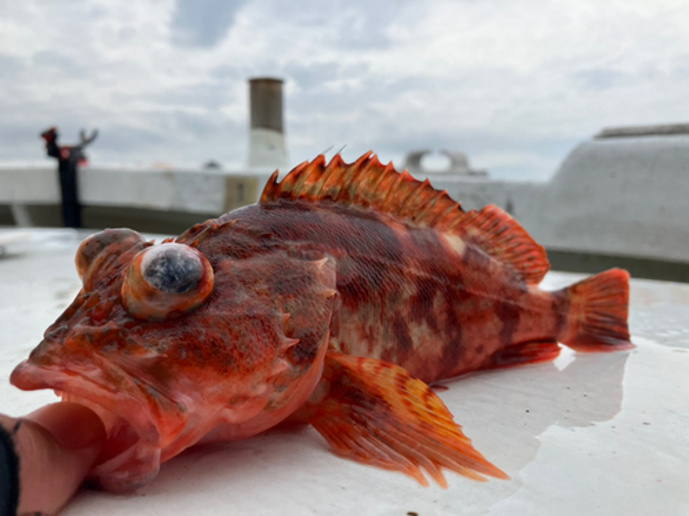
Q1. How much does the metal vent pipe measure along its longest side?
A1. Somewhere around 1 foot.

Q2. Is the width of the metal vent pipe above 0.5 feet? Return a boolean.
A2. false

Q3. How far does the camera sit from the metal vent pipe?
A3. Estimated at 8 feet.

